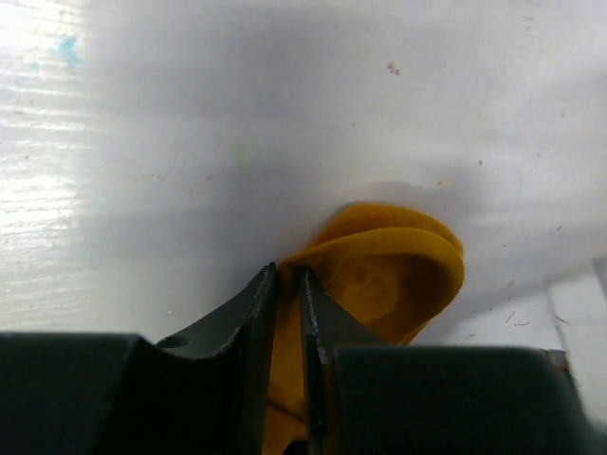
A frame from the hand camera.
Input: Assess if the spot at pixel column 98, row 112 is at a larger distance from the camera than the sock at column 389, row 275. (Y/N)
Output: N
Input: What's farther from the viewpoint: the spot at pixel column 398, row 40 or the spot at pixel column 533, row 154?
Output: The spot at pixel column 533, row 154
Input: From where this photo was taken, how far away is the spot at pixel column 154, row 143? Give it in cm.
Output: 11.7 centimeters
